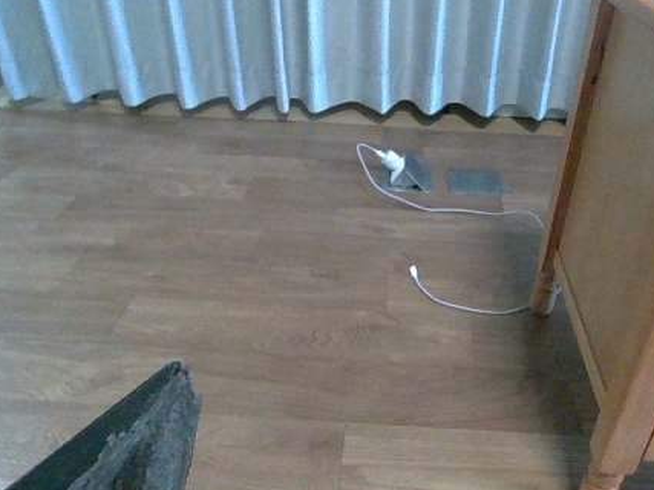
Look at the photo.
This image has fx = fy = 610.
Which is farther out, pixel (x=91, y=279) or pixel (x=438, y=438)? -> pixel (x=91, y=279)
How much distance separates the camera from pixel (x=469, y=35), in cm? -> 160.1 centimeters
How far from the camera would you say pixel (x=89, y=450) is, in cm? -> 7.7 centimeters
